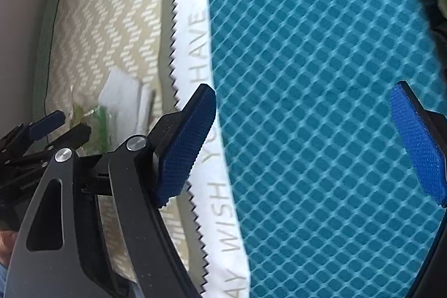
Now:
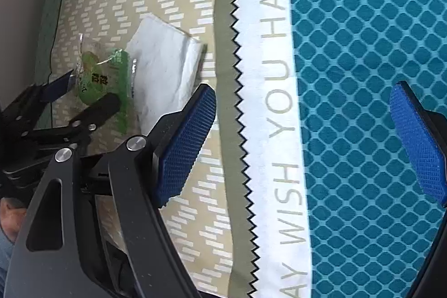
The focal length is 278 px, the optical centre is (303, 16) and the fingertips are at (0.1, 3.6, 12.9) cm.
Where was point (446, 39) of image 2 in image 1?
[340, 71]
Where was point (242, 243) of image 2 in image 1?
[195, 251]
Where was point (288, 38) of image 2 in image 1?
[209, 81]
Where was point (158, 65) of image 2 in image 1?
[122, 108]
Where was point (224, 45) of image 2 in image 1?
[166, 90]
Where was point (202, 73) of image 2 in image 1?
[152, 113]
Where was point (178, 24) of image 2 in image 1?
[135, 74]
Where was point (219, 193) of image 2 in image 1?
[173, 209]
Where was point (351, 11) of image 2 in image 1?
[256, 56]
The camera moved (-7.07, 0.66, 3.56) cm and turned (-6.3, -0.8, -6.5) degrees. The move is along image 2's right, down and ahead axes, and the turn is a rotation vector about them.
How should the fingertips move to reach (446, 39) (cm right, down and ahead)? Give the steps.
Same point in image 1: (340, 71)
Lens distortion: too large to triangulate
Estimated depth ≈ 17.1 cm
Right of the camera ≈ 9.8 cm
Down from the camera ≈ 1.6 cm
Offset = (right, down, depth) - fingertips = (9.8, 1.6, 17.1) - (0.1, 3.6, 12.9) = (9.7, -2.0, 4.2) cm
Would closing now pinch that exact spot? no
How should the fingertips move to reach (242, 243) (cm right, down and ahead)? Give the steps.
Same point in image 1: (195, 251)
Lens distortion: too large to triangulate
Estimated depth ≈ 15.6 cm
Right of the camera ≈ -4.7 cm
Down from the camera ≈ 17.4 cm
Offset = (right, down, depth) - fingertips = (-4.7, 17.4, 15.6) - (0.1, 3.6, 12.9) = (-4.8, 13.8, 2.7) cm
Would closing now pinch that exact spot? no
